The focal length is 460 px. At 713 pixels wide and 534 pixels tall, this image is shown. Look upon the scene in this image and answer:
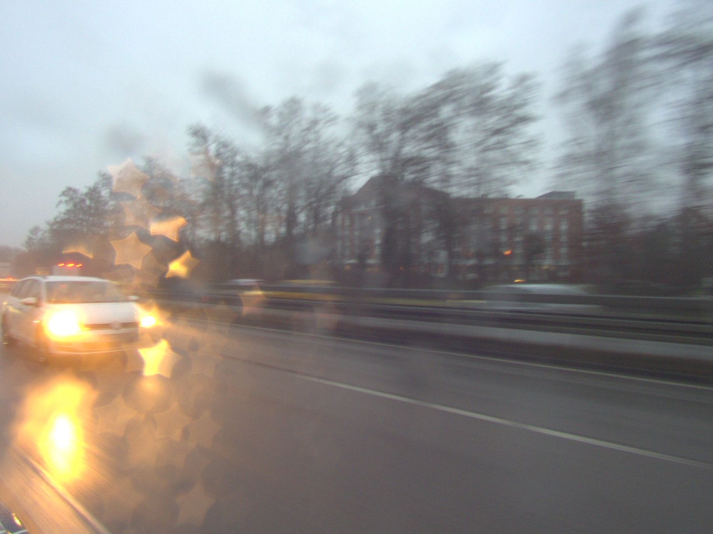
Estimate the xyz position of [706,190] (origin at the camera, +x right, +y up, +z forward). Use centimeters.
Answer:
(1966, 421, 2629)

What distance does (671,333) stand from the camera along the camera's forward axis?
7.63m

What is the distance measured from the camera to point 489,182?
35.0 m

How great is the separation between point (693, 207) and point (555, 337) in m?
24.3

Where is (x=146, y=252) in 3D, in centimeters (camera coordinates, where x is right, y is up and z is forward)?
(-2851, 194, 6118)

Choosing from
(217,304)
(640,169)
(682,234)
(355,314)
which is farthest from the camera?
(640,169)

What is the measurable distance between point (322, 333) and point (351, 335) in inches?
38.8

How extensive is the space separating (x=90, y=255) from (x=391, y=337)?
73598mm

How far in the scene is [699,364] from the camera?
25.5ft

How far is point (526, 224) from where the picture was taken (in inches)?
1418

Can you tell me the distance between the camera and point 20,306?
8651 mm

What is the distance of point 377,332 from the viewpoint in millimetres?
11268

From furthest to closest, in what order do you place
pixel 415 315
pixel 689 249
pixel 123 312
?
1. pixel 689 249
2. pixel 415 315
3. pixel 123 312

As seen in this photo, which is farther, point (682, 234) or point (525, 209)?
point (525, 209)

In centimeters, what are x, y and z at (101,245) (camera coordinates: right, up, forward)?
(-4006, 323, 7069)

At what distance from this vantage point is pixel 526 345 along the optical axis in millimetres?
9606

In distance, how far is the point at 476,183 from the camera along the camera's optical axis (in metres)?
35.0

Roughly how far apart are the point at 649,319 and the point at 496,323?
8.73 feet

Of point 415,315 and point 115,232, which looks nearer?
point 415,315

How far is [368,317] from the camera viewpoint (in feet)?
38.5

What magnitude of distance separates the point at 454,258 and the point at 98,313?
99.4 ft

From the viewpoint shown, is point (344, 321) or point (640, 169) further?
point (640, 169)

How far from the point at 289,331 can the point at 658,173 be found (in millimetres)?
29197
